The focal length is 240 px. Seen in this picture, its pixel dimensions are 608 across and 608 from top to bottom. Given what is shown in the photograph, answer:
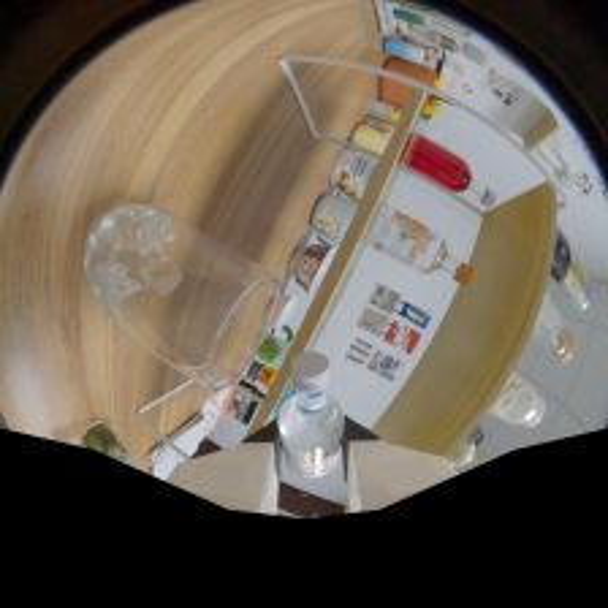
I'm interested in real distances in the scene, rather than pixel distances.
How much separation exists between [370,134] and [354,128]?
4.4 centimetres

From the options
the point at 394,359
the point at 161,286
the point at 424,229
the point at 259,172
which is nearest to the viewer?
the point at 161,286

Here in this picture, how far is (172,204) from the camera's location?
0.174m

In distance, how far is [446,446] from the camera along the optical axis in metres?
0.159

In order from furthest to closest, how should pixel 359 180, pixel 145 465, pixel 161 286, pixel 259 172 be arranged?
pixel 359 180, pixel 145 465, pixel 259 172, pixel 161 286

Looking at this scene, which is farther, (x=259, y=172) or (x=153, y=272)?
(x=259, y=172)

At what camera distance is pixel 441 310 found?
1813mm

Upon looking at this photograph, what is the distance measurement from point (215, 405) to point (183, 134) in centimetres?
61.7

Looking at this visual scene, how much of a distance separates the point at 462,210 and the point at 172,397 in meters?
2.219

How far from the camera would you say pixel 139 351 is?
0.215 m

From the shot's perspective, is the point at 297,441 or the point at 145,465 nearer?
the point at 297,441

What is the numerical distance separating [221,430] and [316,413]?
2.995 metres

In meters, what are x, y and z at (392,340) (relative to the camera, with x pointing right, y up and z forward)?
(0.756, -0.301, 1.929)

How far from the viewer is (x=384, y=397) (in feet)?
6.595

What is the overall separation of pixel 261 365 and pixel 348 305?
4.599 feet

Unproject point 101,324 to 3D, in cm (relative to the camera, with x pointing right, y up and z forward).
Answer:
(-17.6, -1.6, 14.9)

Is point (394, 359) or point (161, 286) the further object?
point (394, 359)

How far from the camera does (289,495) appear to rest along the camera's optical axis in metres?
2.249

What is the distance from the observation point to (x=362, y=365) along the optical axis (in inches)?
79.21

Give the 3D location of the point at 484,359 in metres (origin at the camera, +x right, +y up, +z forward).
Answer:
(0.174, -0.052, 0.175)

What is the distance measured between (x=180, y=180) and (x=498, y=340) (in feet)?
1.062

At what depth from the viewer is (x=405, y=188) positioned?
175.9cm

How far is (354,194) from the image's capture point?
52.7 centimetres
